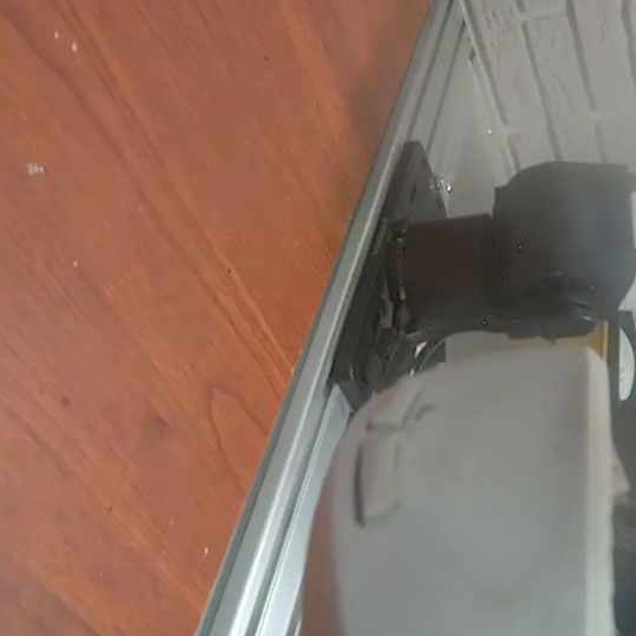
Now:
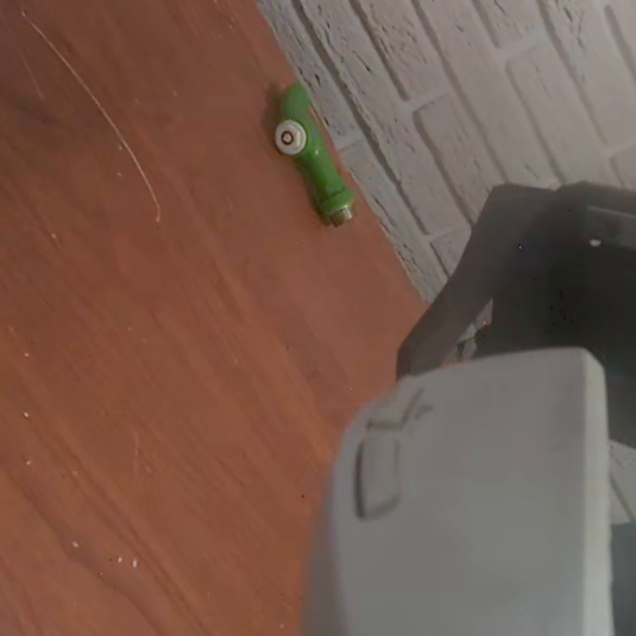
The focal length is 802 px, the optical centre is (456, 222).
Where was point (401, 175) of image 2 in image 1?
out of view
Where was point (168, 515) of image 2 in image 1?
[115, 9]
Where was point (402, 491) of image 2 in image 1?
moved
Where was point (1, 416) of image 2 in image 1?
out of view
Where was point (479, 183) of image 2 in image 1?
out of view
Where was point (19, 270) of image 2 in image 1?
out of view
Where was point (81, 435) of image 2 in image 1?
out of view
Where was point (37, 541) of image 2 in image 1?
out of view
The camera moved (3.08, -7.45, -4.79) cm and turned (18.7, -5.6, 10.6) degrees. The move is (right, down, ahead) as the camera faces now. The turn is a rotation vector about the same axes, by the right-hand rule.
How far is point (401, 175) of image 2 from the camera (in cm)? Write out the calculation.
Same point in image 1: out of view, so can't triangulate
Estimated depth ≈ 71.2 cm
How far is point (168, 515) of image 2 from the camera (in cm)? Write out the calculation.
Same point in image 1: (115, 9)
Lens distortion: small, but non-square pixels can throw off triangulation
Estimated depth ≈ 35.6 cm
